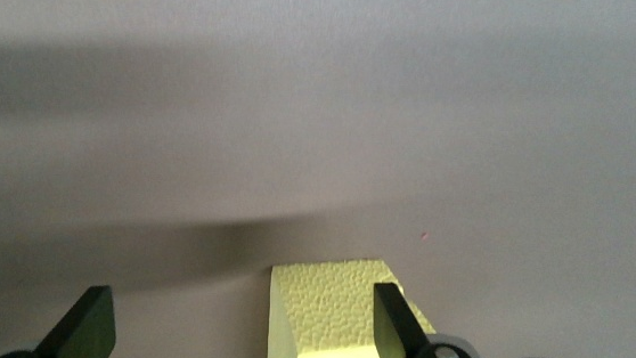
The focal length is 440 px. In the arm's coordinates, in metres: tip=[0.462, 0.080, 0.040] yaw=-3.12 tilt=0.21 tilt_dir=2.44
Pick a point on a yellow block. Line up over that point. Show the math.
Yellow block: at (323, 354)
Going straight down, the gripper lands at: (234, 232)
Offset right in the picture ≈ 0.027 m
Offset up in the picture ≈ -0.026 m
Picture right, in the arm's axes = (cos(yaw), sin(yaw)) = (cos(-3.12), sin(-3.12)) = (-1.000, -0.022)
Picture up, in the arm's axes = (-sin(yaw), cos(yaw)) = (0.022, -1.000)
Move = offset right × picture right + offset up × picture up = 0.027 × (-1.000, -0.022) + (-0.026) × (0.022, -1.000) = (-0.028, 0.025) m
New position = tip + move = (0.462, 0.080) + (-0.028, 0.025) = (0.434, 0.105) m
Length of the move = √((-0.028)² + 0.025²) = 0.038 m
Lined up to begin with (within 0.02 m)? 0.038 ≥ 0.02, so no
